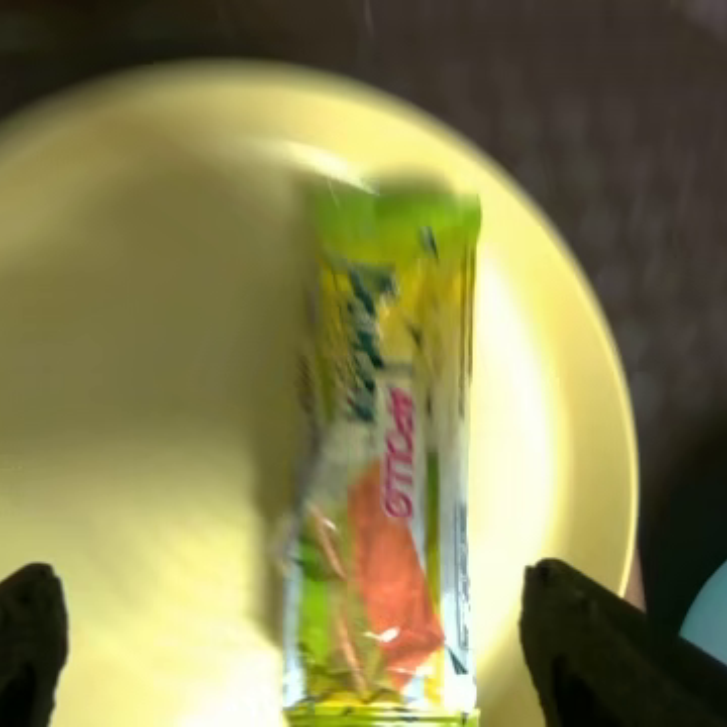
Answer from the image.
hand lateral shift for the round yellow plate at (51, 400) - 6 cm to the left
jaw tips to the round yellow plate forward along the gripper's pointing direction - 7 cm
